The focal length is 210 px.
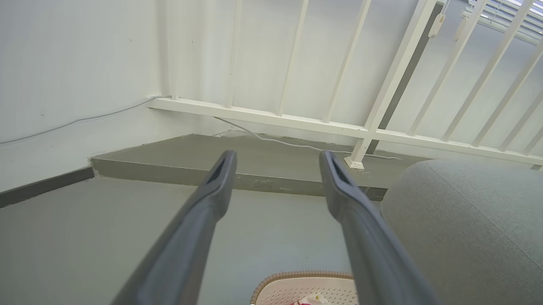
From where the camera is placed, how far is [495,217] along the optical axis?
0.397m

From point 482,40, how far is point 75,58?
1393mm

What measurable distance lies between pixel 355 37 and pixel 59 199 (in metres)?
1.029

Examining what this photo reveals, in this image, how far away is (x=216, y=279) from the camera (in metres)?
0.507

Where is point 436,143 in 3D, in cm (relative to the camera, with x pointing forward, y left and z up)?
(89.3, -71.9, 4.0)

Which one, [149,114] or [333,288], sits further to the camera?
[149,114]

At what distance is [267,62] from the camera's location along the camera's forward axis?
2.920 ft

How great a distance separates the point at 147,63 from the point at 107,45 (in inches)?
4.47

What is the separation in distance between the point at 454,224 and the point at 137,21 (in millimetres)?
941

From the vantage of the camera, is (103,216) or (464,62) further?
(464,62)

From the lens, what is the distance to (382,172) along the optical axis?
0.938 m

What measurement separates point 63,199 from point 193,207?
0.781 m

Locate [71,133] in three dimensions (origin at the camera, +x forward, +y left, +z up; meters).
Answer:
(0.570, 0.574, 0.055)

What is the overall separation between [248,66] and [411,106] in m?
0.806

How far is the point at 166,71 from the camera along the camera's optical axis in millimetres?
674

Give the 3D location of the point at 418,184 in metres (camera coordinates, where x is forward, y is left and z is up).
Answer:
(0.549, -0.389, -0.084)

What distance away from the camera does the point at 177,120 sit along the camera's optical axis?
2.701 feet

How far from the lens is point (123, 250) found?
511mm

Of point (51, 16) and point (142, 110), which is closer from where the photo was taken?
point (51, 16)

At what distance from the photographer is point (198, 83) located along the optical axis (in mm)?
814

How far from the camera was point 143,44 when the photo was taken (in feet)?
1.958

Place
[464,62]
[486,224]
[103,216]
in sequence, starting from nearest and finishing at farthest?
[486,224] < [103,216] < [464,62]

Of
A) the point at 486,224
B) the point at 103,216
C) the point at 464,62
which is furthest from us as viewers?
the point at 464,62
